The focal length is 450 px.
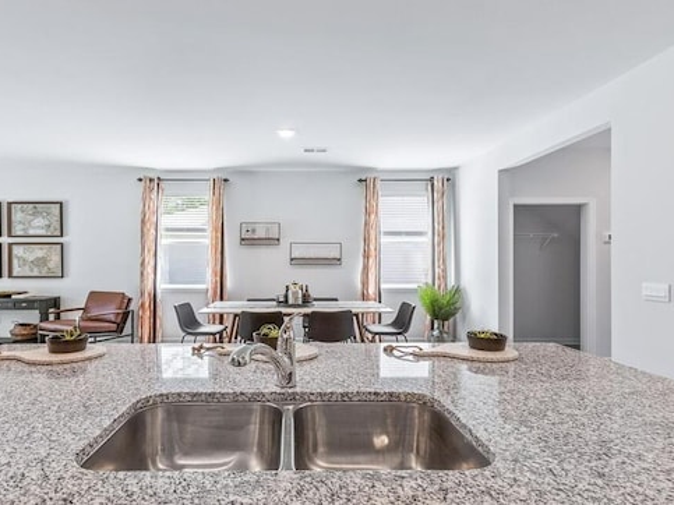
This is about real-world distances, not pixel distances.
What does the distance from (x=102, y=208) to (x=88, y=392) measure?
221 inches

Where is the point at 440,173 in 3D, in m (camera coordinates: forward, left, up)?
(6.59, -1.46, 1.14)

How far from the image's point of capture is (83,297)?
6057 millimetres

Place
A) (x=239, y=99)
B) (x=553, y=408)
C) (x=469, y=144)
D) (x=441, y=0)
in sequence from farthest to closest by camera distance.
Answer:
(x=469, y=144), (x=239, y=99), (x=441, y=0), (x=553, y=408)

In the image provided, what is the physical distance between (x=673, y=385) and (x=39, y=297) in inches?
258

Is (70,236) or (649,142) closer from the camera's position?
(649,142)

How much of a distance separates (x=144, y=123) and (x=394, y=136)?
2469 mm

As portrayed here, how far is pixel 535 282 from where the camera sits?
6509 millimetres

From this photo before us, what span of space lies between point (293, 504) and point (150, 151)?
5136 mm

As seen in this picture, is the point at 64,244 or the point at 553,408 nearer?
the point at 553,408

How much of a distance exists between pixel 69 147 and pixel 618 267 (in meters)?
5.33

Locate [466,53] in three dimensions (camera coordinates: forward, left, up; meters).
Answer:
(2.85, -0.79, 1.23)

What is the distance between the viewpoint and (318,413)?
4.20 feet

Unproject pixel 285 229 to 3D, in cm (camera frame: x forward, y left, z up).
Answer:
(636, 76, 33)

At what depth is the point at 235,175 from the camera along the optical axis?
6.28m

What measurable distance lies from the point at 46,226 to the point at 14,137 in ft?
6.67

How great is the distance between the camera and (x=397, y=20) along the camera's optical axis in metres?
2.41

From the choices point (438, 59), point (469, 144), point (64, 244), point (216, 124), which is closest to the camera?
point (438, 59)

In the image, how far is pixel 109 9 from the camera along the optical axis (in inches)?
84.7

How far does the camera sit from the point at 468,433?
1.04 meters

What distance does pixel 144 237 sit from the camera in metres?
5.99

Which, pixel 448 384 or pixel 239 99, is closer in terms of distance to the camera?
pixel 448 384

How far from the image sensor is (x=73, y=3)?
2.08 m
